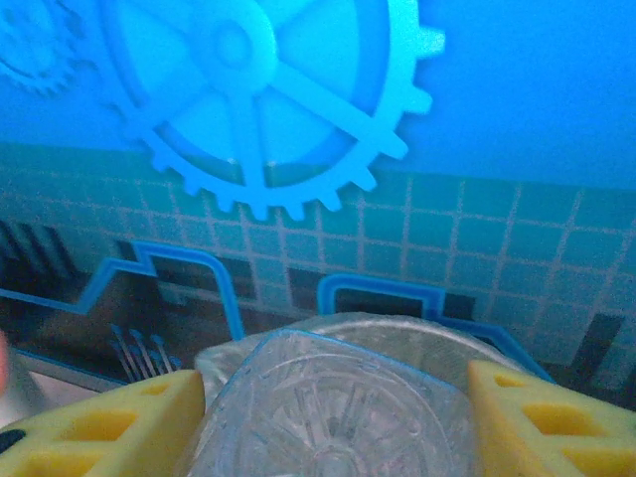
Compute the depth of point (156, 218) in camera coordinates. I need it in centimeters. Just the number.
40.0
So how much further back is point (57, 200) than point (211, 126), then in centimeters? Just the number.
11.5
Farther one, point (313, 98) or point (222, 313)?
point (222, 313)
